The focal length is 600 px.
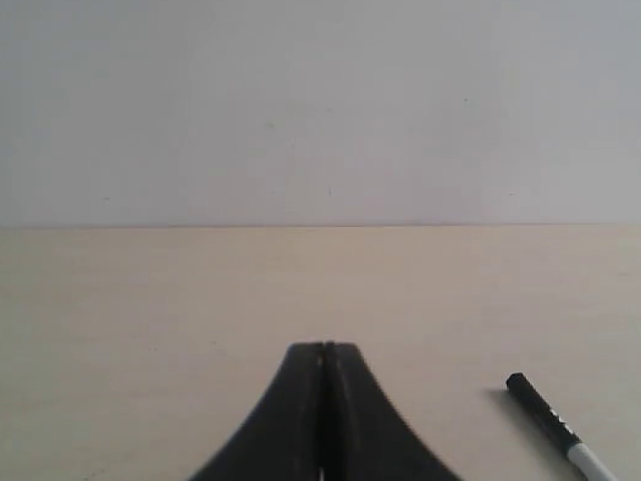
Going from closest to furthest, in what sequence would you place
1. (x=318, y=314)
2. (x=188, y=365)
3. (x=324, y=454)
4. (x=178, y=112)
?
(x=324, y=454) → (x=188, y=365) → (x=318, y=314) → (x=178, y=112)

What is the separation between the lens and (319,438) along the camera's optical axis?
96mm

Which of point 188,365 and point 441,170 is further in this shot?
point 441,170

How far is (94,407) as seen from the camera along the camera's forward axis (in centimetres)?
42.6

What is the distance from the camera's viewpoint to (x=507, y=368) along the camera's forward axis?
50.0 centimetres

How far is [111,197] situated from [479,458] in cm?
47.2

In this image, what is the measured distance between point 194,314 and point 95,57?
0.911ft

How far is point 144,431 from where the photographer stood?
0.409 meters

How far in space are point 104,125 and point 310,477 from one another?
0.621m

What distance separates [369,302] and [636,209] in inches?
18.07

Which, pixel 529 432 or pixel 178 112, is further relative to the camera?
pixel 178 112

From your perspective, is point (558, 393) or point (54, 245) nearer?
point (558, 393)

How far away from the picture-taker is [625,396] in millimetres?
475

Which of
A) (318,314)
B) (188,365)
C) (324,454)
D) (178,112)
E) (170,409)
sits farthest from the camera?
(178,112)

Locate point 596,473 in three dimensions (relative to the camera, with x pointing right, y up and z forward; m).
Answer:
(0.178, -0.150, 0.395)

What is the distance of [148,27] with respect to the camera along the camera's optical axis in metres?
0.595

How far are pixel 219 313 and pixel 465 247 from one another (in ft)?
1.056

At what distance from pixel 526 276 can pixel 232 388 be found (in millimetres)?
362

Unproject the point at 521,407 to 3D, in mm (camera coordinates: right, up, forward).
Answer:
(151, -125, 455)

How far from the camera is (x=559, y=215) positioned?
0.804 m

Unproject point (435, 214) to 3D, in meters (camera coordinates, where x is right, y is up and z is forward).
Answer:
(0.147, 0.034, 0.770)

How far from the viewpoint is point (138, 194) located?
67.7 centimetres

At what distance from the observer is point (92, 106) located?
2.040ft
